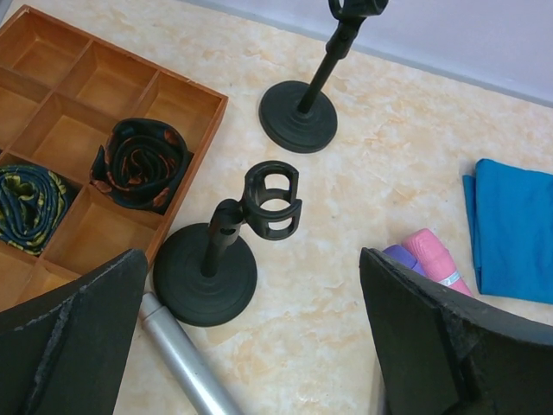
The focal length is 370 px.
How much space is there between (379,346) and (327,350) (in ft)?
1.026

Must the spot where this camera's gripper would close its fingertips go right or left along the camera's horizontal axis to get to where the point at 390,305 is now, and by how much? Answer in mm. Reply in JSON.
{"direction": "right", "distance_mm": 45}

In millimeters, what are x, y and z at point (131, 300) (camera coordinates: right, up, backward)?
(-52, -33, -129)

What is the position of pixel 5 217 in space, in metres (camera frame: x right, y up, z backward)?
(-0.242, -0.009, -0.315)

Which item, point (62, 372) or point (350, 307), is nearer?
point (62, 372)

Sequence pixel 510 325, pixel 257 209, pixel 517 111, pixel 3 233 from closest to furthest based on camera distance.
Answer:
1. pixel 510 325
2. pixel 257 209
3. pixel 3 233
4. pixel 517 111

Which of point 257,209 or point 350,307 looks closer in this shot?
point 257,209

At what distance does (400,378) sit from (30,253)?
1.089 feet

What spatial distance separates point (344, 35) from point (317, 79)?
0.236 feet

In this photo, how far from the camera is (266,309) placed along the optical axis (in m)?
0.416

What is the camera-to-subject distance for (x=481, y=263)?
516mm

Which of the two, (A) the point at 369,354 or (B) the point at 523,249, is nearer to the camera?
(A) the point at 369,354

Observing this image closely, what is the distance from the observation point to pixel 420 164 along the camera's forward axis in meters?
0.568

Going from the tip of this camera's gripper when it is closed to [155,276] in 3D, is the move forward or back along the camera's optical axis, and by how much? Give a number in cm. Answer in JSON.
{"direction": "forward", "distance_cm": 23.2}

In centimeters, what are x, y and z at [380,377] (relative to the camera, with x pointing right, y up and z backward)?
(11.6, -19.1, -42.6)

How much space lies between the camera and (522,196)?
57.1 cm

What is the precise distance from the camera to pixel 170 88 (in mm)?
455

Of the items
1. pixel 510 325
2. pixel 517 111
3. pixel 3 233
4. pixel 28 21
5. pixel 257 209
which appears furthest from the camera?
pixel 517 111

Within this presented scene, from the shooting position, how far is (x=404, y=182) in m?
0.545

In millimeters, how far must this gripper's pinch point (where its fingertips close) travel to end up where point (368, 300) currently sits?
47

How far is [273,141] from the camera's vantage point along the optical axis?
504 millimetres

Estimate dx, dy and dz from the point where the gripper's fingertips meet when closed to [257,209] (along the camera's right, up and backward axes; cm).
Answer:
(-0.2, 1.8, -8.3)

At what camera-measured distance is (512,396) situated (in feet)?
0.215

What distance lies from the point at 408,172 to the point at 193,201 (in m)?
0.315

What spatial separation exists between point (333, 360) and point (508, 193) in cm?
36.4

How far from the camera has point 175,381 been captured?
36.0 cm

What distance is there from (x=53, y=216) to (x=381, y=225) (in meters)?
0.387
